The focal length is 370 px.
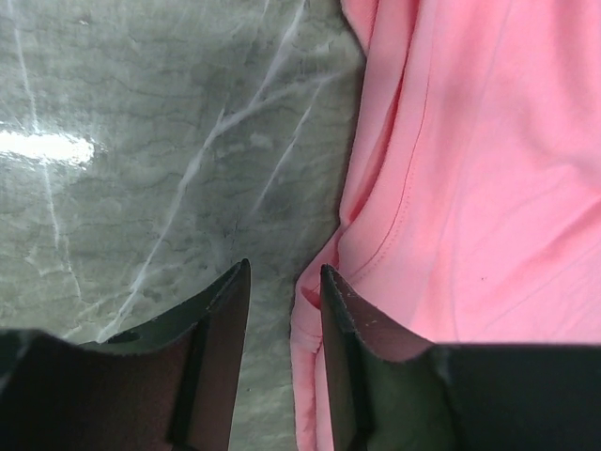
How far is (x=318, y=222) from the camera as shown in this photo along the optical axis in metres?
0.167

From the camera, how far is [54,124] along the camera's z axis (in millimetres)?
116

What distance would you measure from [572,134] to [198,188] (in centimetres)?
19.0

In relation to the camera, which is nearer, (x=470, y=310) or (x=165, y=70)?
(x=165, y=70)

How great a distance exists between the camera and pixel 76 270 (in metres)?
0.139

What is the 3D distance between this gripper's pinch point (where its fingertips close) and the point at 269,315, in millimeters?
42

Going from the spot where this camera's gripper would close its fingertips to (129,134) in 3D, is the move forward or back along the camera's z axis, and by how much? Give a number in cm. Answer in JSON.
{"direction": "back", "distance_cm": 2.4}

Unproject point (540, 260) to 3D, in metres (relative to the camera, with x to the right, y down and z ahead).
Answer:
(0.159, 0.022, 0.240)

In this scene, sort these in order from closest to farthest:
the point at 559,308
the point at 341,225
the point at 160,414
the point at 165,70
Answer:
the point at 160,414, the point at 165,70, the point at 341,225, the point at 559,308

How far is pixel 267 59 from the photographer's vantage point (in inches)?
5.09

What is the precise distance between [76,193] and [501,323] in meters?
0.269

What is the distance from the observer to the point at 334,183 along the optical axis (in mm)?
161

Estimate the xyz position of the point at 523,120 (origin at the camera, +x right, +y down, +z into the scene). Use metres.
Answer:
(0.110, -0.052, 0.178)

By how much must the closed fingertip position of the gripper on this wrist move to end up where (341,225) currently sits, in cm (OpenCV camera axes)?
(2.5, -1.9, 2.0)

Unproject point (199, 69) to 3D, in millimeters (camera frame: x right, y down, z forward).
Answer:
(-34, -53, 124)

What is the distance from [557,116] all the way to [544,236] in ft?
0.268

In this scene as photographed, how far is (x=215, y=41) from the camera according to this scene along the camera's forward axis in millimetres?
122

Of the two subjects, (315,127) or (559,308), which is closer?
(315,127)

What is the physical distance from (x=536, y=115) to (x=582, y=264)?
14.5 centimetres

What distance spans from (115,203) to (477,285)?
0.680 ft

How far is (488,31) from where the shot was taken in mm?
150

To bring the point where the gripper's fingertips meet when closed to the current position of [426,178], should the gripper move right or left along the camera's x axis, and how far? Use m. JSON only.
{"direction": "right", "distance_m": 0.064}

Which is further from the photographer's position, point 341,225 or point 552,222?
point 552,222

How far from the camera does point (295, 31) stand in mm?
128

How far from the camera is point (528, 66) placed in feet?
0.544

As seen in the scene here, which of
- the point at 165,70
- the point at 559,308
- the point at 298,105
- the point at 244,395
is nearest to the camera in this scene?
the point at 165,70

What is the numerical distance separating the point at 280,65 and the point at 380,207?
7.2 centimetres
